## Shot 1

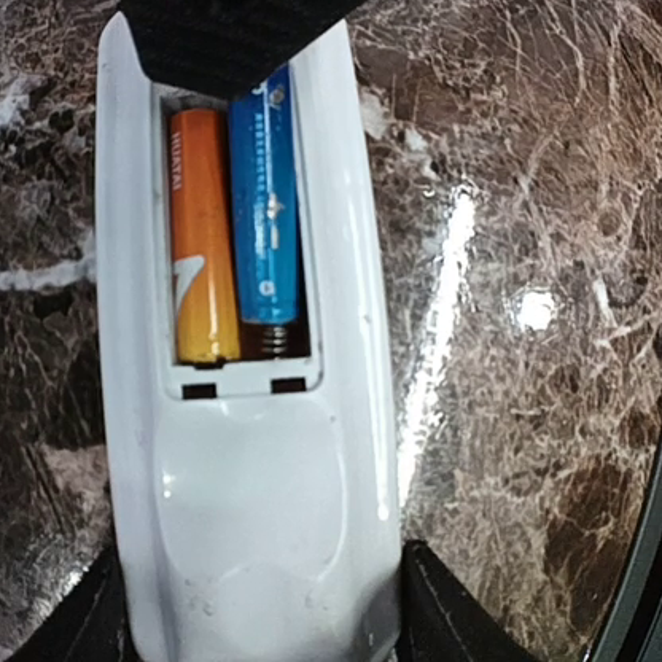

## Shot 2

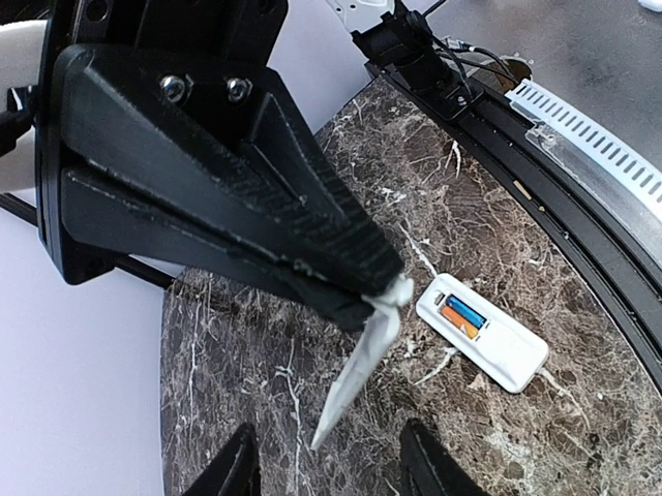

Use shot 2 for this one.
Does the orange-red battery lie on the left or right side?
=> right
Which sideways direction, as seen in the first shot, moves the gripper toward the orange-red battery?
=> left
